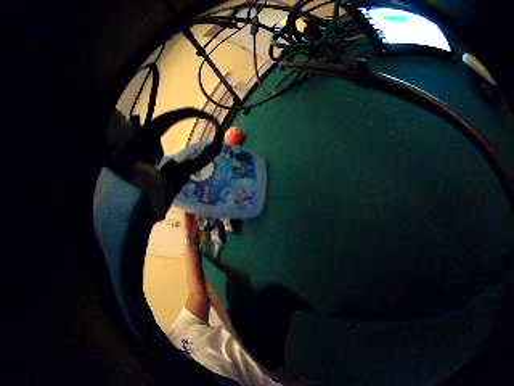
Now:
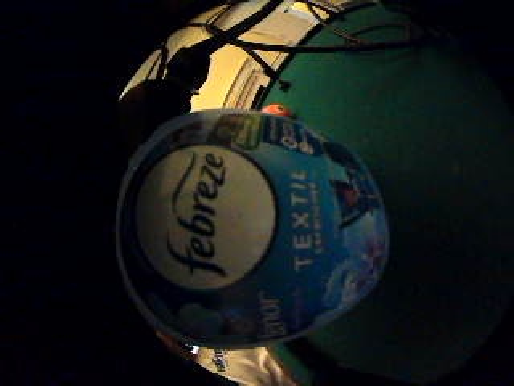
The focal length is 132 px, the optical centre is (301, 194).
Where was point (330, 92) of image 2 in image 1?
[261, 119]
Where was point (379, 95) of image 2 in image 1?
[272, 120]
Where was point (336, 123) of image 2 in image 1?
[257, 136]
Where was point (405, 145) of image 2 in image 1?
[270, 140]
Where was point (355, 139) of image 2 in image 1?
[260, 142]
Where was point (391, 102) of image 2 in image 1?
[273, 123]
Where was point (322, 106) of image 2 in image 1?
[256, 128]
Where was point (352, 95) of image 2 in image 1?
[266, 121]
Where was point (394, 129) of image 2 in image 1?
[270, 135]
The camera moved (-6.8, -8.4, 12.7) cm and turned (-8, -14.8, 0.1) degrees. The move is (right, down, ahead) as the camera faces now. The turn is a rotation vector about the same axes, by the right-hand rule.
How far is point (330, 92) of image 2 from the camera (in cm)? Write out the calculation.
In image 1: (261, 119)
Lens distortion: too large to triangulate
Depth ≈ 14.4 cm
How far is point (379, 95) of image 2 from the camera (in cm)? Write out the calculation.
In image 1: (272, 120)
Lens distortion: too large to triangulate
Depth ≈ 7.9 cm
